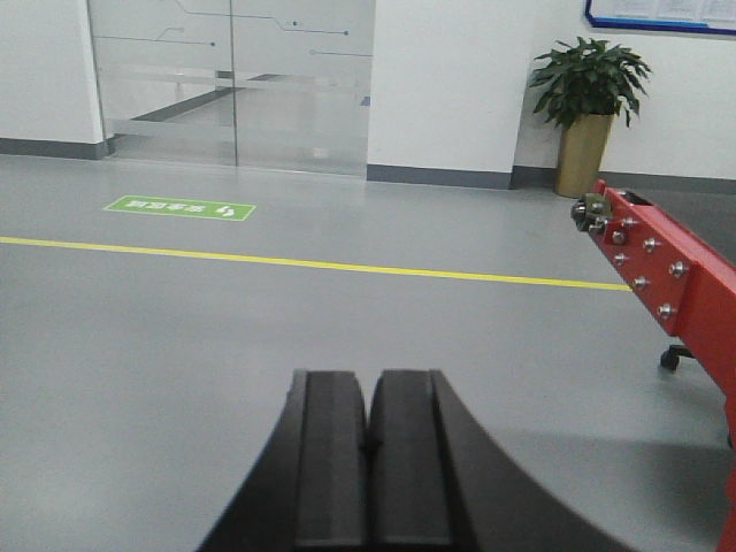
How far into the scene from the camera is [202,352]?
187.5cm

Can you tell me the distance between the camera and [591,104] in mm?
3590

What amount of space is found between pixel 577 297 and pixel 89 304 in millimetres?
1968

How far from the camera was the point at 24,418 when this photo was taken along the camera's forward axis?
1525mm

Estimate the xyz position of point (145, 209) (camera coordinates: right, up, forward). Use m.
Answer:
(-1.236, 0.265, 3.198)

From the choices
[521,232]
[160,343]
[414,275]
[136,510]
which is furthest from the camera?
[521,232]

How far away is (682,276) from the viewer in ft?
2.372

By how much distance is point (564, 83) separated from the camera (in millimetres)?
3575

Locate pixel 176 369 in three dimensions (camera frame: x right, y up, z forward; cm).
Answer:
(-59.0, -34.8, 177.4)

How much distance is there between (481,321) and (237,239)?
1306 mm

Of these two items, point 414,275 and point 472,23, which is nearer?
point 414,275

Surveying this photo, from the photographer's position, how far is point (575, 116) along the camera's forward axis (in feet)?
12.126

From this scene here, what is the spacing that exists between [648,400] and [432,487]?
192.7 cm

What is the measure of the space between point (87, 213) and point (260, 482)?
3357 mm

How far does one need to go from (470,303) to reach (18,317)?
1.674m

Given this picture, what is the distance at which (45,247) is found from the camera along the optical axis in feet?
8.589

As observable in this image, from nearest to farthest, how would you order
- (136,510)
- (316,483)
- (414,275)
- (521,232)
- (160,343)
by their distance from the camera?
1. (316,483)
2. (136,510)
3. (160,343)
4. (414,275)
5. (521,232)

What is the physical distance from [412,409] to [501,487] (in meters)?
0.028

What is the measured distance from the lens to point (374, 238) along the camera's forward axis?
3019 mm

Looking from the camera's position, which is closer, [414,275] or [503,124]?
[414,275]

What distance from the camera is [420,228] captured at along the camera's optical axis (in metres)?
3.221

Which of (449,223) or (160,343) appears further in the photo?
(449,223)

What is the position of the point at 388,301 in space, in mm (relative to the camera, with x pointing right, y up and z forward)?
(84, -181, 2308)
